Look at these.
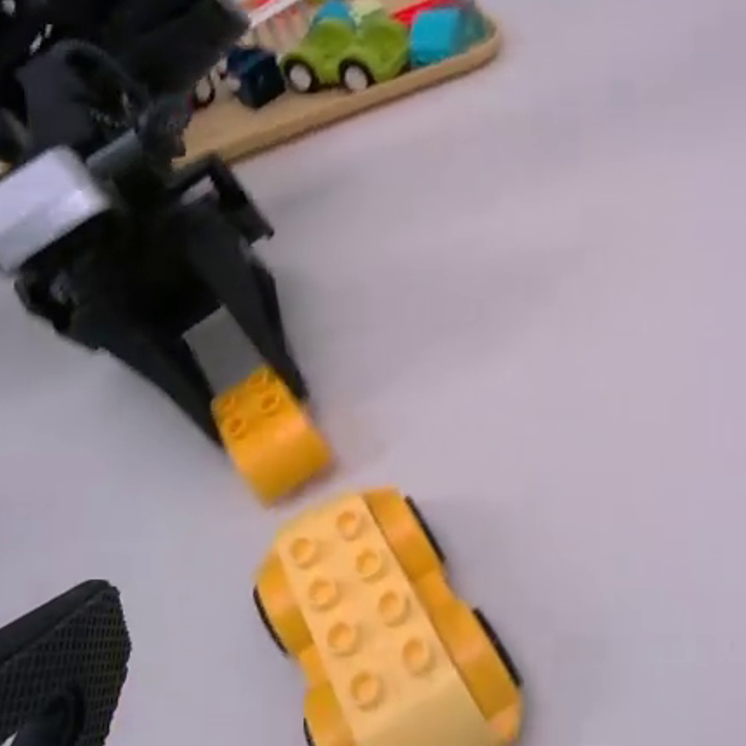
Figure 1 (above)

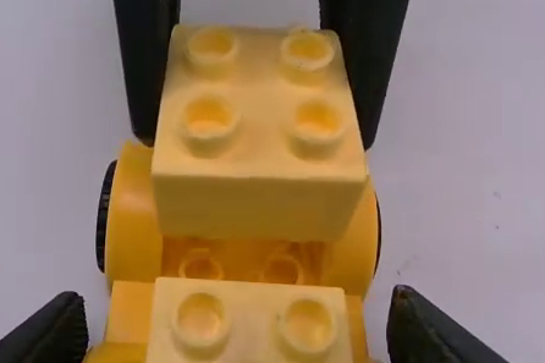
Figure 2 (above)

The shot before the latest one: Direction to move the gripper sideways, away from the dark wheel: left.
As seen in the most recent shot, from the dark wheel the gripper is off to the right.
